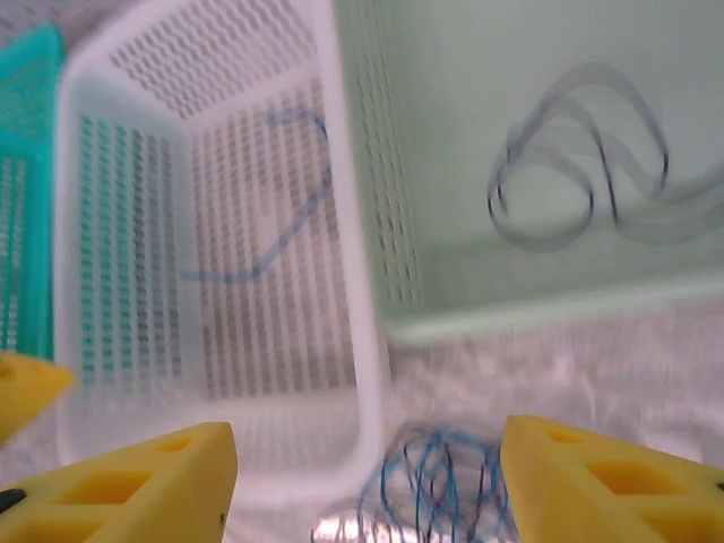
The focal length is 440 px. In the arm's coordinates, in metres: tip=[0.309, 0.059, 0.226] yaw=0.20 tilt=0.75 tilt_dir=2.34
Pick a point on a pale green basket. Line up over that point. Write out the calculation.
Pale green basket: at (441, 76)
Spot straight below the gripper: (518, 374)
Gap right in the picture ≈ -0.035 m
Gap up in the picture ≈ 0.213 m
Picture right, in the arm's axes = (cos(yaw), sin(yaw)) = (cos(0.20), sin(0.20)) = (0.980, 0.199)
Picture up, in the arm's axes = (-sin(yaw), cos(yaw)) = (-0.199, 0.980)
Move = gap right × picture right + gap up × picture up = -0.035 × (0.980, 0.199) + 0.213 × (-0.199, 0.980) = (-0.077, 0.202) m
Goal = tip + move = (0.309, 0.059) + (-0.077, 0.202) = (0.232, 0.261) m
Length of the move = √((-0.077)² + 0.202²) = 0.216 m
Lined up before moving (within 0.02 m)? 0.216 ≥ 0.02, so no
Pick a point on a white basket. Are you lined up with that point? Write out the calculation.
White basket: at (182, 181)
Spot straight below the gripper: (518, 374)
Gap right in the picture ≈ -0.296 m
Gap up in the picture ≈ 0.181 m
Picture right, in the arm's axes = (cos(yaw), sin(yaw)) = (cos(0.20), sin(0.20)) = (0.980, 0.199)
Picture up, in the arm's axes = (-sin(yaw), cos(yaw)) = (-0.199, 0.980)
Move = gap right × picture right + gap up × picture up = -0.296 × (0.980, 0.199) + 0.181 × (-0.199, 0.980) = (-0.326, 0.118) m
Goal = tip + move = (0.309, 0.059) + (-0.326, 0.118) = (-0.017, 0.177) m
Length of the move = √((-0.326)² + 0.118²) = 0.347 m
Lined up (within 0.02 m)? 0.347 ≥ 0.02, so no
